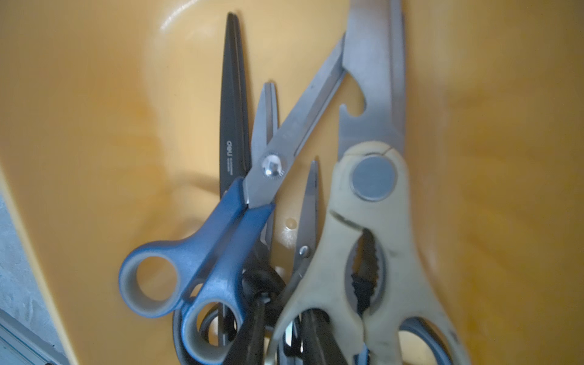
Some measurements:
The lateral and vertical move bringing the gripper in line with the heaped scissors near 370,194 is 29 millimetres to the right and 55 millimetres up.
